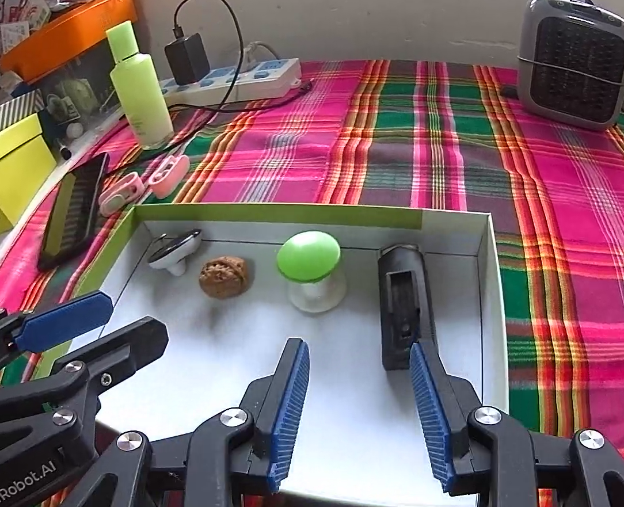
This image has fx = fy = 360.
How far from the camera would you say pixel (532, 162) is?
~24.2 cm.

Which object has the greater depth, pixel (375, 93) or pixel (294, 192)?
Pixel (375, 93).

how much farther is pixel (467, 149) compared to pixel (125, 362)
~14.9 cm.

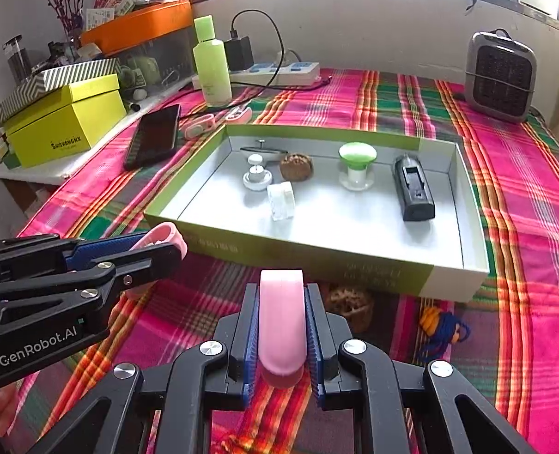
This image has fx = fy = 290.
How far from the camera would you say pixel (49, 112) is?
~35.5 cm.

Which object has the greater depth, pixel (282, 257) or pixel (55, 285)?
Pixel (282, 257).

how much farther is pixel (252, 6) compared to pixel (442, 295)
~36.7 cm.

